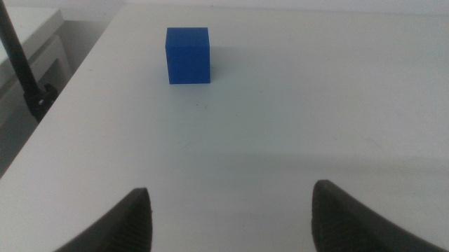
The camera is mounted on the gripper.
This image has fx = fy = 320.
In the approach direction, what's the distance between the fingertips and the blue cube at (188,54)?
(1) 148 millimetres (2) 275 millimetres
(2) 275 millimetres
